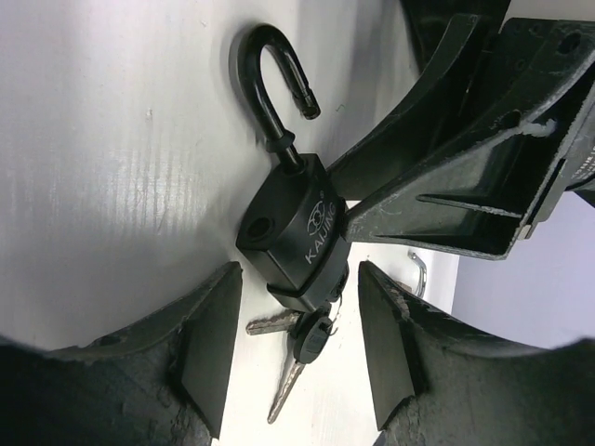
When you look at this photo, can you tell me which of the two, the point at (194, 217) or the point at (311, 332), is positioned farther away from the camera that took it?
(1) the point at (311, 332) (2) the point at (194, 217)
Answer: (1)
When you look at this photo, can you tell me which of the two, the point at (383, 129) or the point at (559, 241), is positioned farther away from the camera that took it?
(1) the point at (559, 241) (2) the point at (383, 129)
Answer: (1)
When you look at this photo, can you tell me which of the two, the point at (461, 89) or the point at (535, 114), is positioned farther away from the camera that took it?
(1) the point at (535, 114) (2) the point at (461, 89)
Answer: (2)
How far is it from the point at (559, 241) over to the point at (311, 332)?
(1) 40.8 inches (2) 24.3 inches
Answer: (2)
Can you tell how far the point at (44, 114) is from the camera?
(1) 3.4 inches (2) 2.3 inches
Answer: (1)
Determine the distance from the point at (44, 114) to the point at (535, 114).
(1) 3.0 inches (2) 6.3 inches
Answer: (2)
